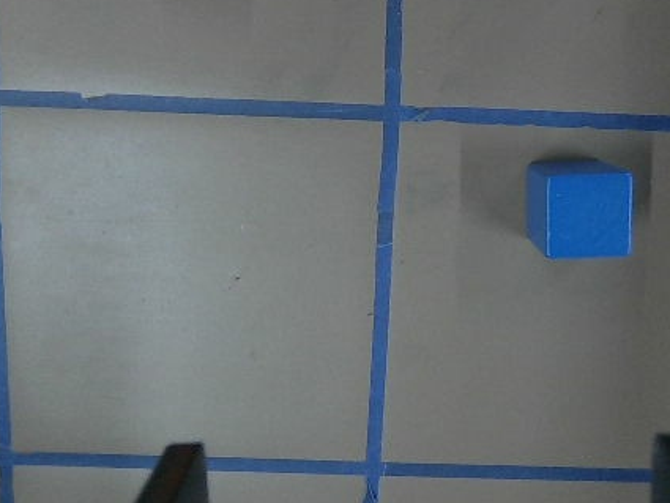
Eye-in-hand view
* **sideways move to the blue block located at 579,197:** 10.4 cm to the right
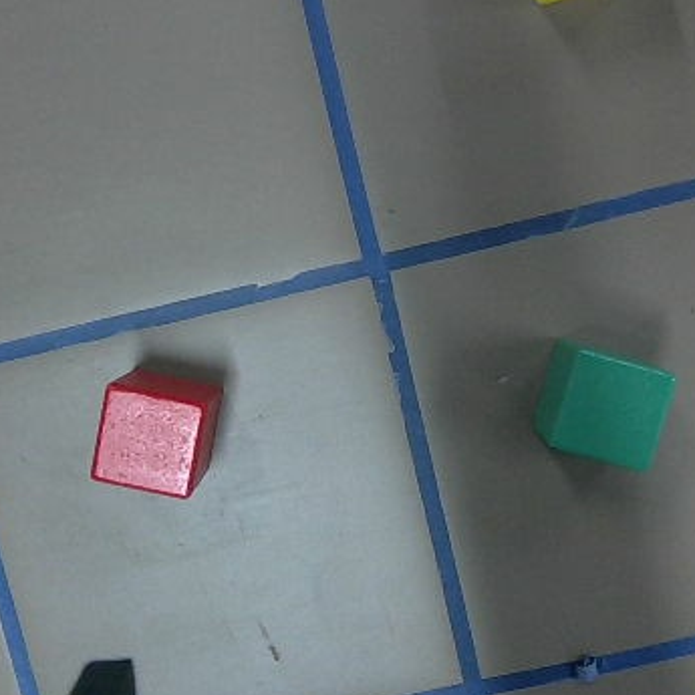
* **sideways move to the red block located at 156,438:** 10.3 cm to the left
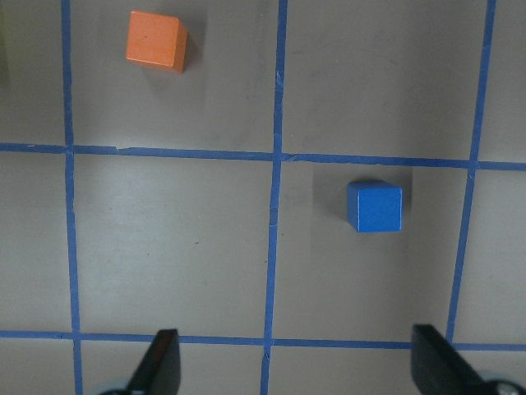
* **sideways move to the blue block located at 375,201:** 10.6 cm to the right
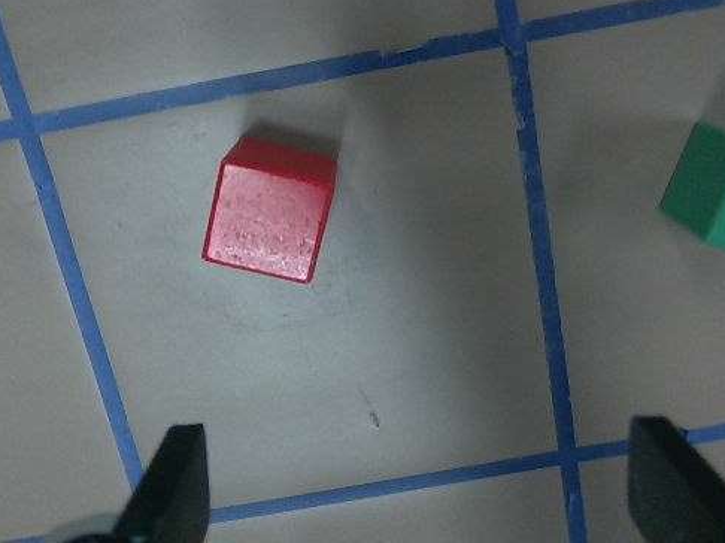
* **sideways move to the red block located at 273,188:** 5.0 cm to the left
